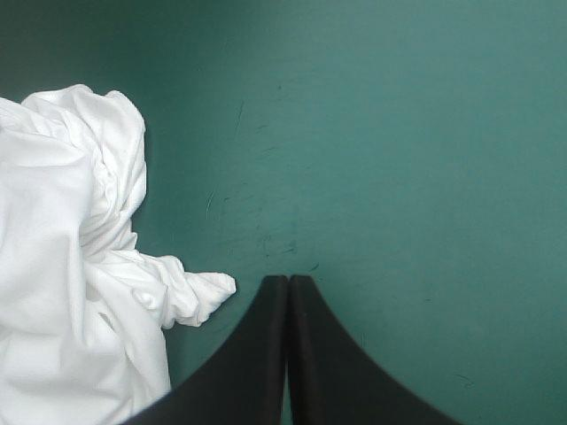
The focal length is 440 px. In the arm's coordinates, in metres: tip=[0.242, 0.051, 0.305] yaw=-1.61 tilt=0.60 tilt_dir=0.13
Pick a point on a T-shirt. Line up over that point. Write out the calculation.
T-shirt: pixel (62, 266)
Where the gripper would land: (314, 299)
Error right in the image: about -0.173 m
Error up in the image: about 0.020 m
Image right, in the arm's axes = (cos(yaw), sin(yaw)) = (cos(-1.61), sin(-1.61)) = (-0.039, -0.999)
Image up, in the arm's axes = (-sin(yaw), cos(yaw)) = (0.999, -0.039)
Move = error right * image right + error up * image up = -0.173 * (-0.039, -0.999) + 0.020 * (0.999, -0.039) = (0.027, 0.172) m
Target = tip + move = (0.242, 0.051) + (0.027, 0.172) = (0.269, 0.223) m
Length of the move = sqrt(0.027^2 + 0.172^2) = 0.174 m
Already lined up (within 0.02 m)? 0.174 >= 0.02, so no
